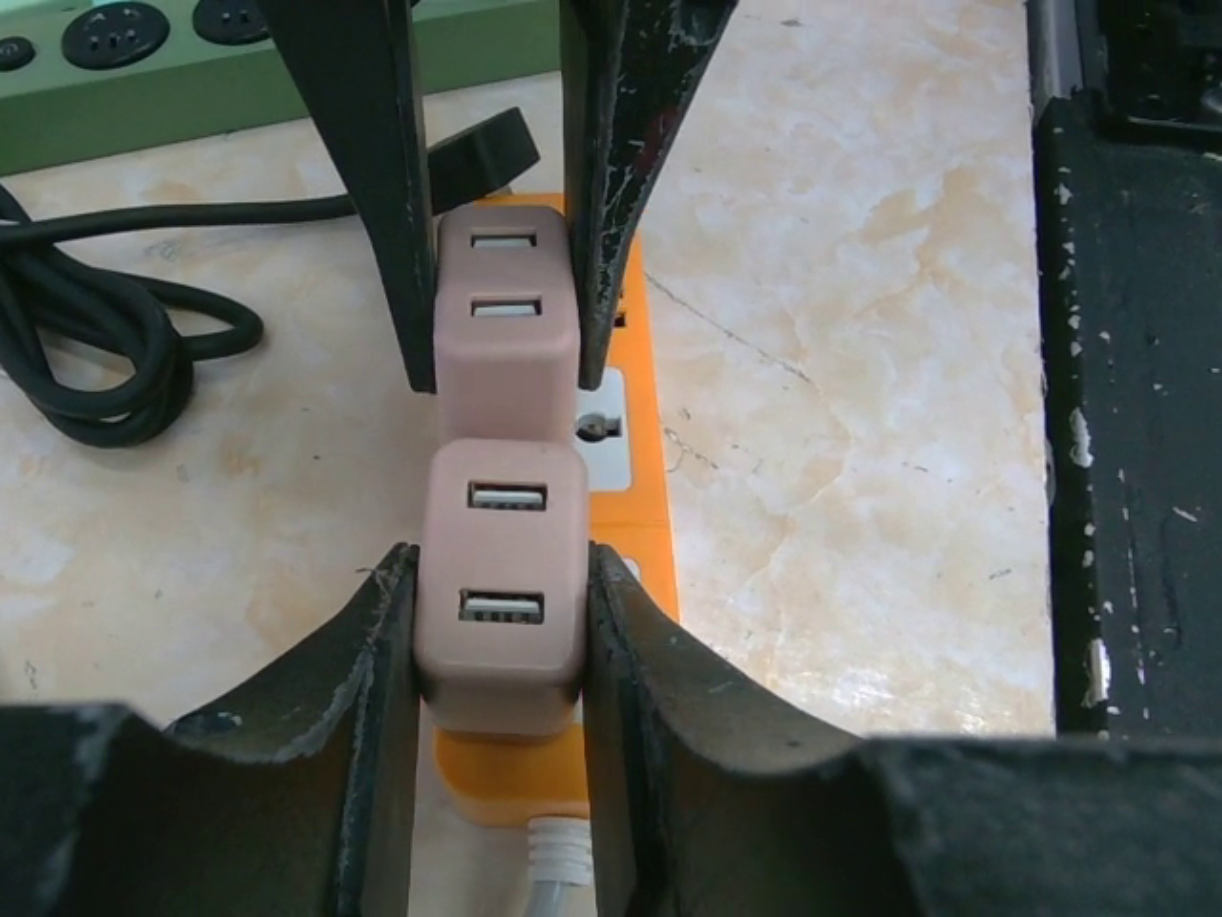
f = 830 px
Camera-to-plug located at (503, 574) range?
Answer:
4.8 in
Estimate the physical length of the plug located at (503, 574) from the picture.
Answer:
1.8 in
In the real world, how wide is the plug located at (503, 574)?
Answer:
1.0 in
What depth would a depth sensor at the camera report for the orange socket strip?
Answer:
5.7 in
